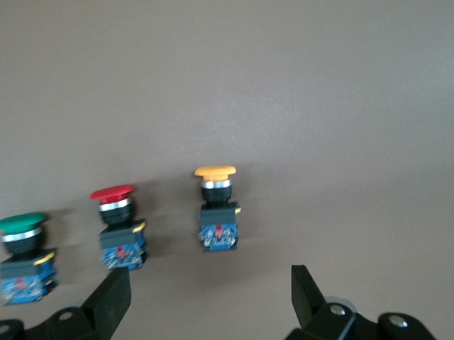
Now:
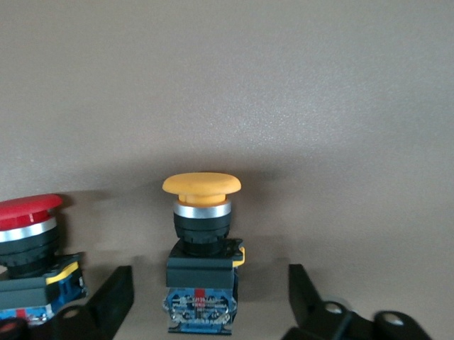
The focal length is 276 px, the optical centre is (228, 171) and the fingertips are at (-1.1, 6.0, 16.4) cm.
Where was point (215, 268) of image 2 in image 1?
[226, 214]
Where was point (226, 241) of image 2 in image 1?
[229, 202]
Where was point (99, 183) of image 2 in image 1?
[152, 176]
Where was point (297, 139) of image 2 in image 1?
[263, 144]
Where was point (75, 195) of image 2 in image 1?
[138, 184]
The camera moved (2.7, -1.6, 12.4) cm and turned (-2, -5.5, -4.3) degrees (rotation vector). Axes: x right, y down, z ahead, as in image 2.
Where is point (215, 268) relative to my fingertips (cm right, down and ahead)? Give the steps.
Match in image 1: (226, 214)
Lens distortion: small
Without the rotation = (226, 214) rotated by (2, 5.5, 4.3) degrees = (250, 205)
Disparity in y = 205 - 268 = -63 px
Pixels from centre = 205 - 171 = 34 px
Depth = (focal length · move down - pixels from centre · move ahead) / disparity = (276 · (-1.6) - 34 · 12.4) / (-63) = (-441.6 - 421.6) / (-63) = -863.2 / (-63) = 13.7 cm
Right of the camera = (x - centre x) · depth / focal length = (215 - 228) · 13.7 / 276 = -0.6 cm
Down from the camera = (y - centre y) · depth / focal length = (268 - 171) · 13.7 / 276 = 4.8 cm
From the fingertips = (right, down, depth) - fingertips = (-0.6, 4.8, 13.7) - (-1.1, 6.0, 16.4) = (0.5, -1.2, -2.7) cm
Would the fingertips close on that exact spot? maybe
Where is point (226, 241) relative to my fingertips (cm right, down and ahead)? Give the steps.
Match in image 1: (229, 202)
Lens distortion: small
Without the rotation = (229, 202) rotated by (2, 5.5, 4.3) degrees = (254, 193)
Disparity in y = 193 - 241 = -48 px
Pixels from centre = 193 - 171 = 22 px
Depth = (focal length · move down - pixels from centre · move ahead) / disparity = (276 · (-1.6) - 22 · 12.4) / (-48) = (-441.6 - 272.8) / (-48) = -714.4 / (-48) = 14.9 cm
Right of the camera = (x - centre x) · depth / focal length = (226 - 228) · 14.9 / 276 = -0.1 cm
Down from the camera = (y - centre y) · depth / focal length = (241 - 171) · 14.9 / 276 = 3.8 cm
From the fingertips = (right, down, depth) - fingertips = (-0.1, 3.8, 14.9) - (-1.1, 6.0, 16.4) = (1.0, -2.2, -1.5) cm
Would the fingertips close on that exact spot? no
